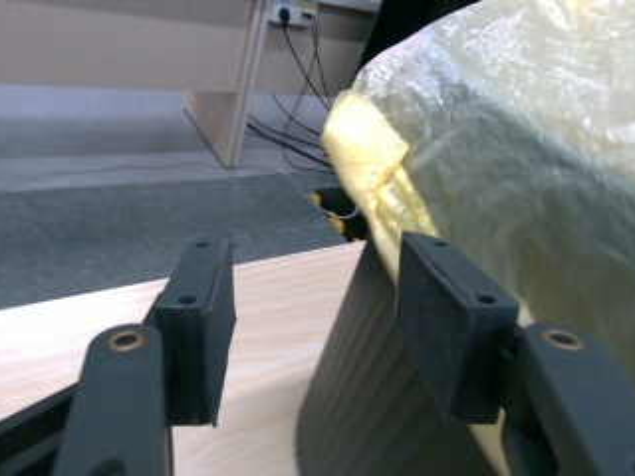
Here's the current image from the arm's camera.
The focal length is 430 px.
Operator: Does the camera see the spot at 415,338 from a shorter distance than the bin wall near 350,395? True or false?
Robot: true
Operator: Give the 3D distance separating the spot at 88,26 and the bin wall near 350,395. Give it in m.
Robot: Estimated: 1.376 m.
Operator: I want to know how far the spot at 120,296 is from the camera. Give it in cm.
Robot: Roughly 35.9 cm from the viewpoint.
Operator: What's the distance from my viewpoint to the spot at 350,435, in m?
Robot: The camera is 0.238 m from the spot at 350,435.
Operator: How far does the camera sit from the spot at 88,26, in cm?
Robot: It's about 120.0 cm away.
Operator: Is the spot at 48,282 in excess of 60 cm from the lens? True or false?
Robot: true
